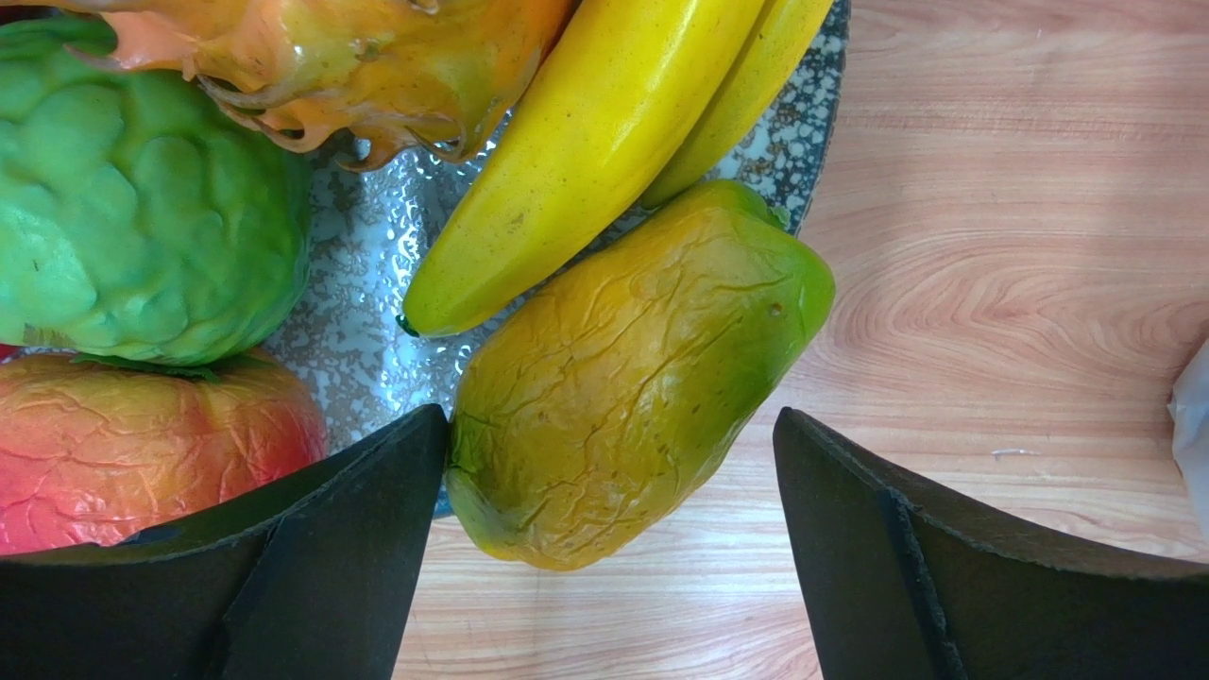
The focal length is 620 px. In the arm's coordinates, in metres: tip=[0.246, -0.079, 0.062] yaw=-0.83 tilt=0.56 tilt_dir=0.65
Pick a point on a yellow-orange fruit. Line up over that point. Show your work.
Yellow-orange fruit: at (638, 376)
Spot straight below the gripper: (610, 424)
Error right in the image: about 0.005 m
Error up in the image: about 0.019 m
Image right, in the arm's axes = (cos(yaw), sin(yaw)) = (cos(-0.83), sin(-0.83)) = (0.675, -0.738)
Image up, in the arm's axes = (-sin(yaw), cos(yaw)) = (0.738, 0.675)
Move = error right * image right + error up * image up = 0.005 * (0.675, -0.738) + 0.019 * (0.738, 0.675) = (0.017, 0.009) m
New position = tip + move = (0.246, -0.079) + (0.017, 0.009) = (0.263, -0.070) m
Length of the move = sqrt(0.017^2 + 0.009^2) = 0.019 m
Lined up to begin with (within 0.02 m)? 0.019 < 0.02, so yes
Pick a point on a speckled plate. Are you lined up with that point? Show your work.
Speckled plate: at (362, 353)
Spot straight below the gripper: (610, 424)
Error right in the image: about -0.074 m
Error up in the image: about 0.002 m
Image right, in the arm's axes = (cos(yaw), sin(yaw)) = (cos(-0.83), sin(-0.83)) = (0.675, -0.738)
Image up, in the arm's axes = (-sin(yaw), cos(yaw)) = (0.738, 0.675)
Move = error right * image right + error up * image up = -0.074 * (0.675, -0.738) + 0.002 * (0.738, 0.675) = (-0.048, 0.056) m
New position = tip + move = (0.246, -0.079) + (-0.048, 0.056) = (0.198, -0.023) m
Length of the move = sqrt((-0.048)^2 + 0.056^2) = 0.074 m
Lined up (within 0.02 m)? 0.074 >= 0.02, so no
